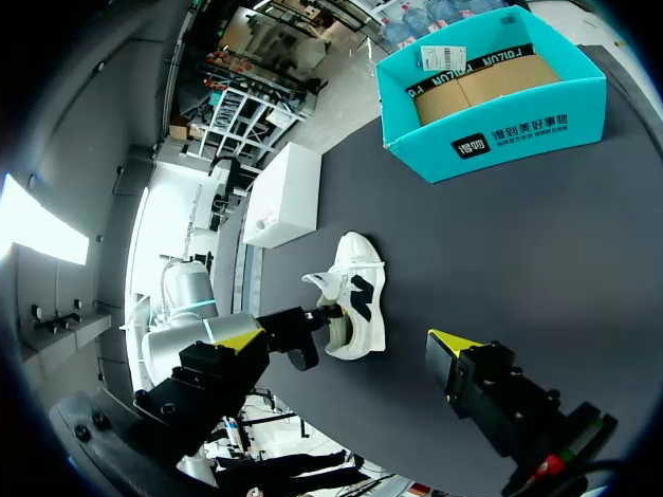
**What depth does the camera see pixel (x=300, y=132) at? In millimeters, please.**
Roughly 3160mm.

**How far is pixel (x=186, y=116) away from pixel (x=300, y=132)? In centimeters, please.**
approx 215.6cm

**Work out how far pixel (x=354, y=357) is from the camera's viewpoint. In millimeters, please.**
Maybe 411mm.

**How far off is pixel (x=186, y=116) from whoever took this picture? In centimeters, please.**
That's 275.4cm.

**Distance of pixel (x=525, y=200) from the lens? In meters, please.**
Looks like 0.257m.

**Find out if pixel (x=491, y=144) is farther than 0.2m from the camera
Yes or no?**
Yes

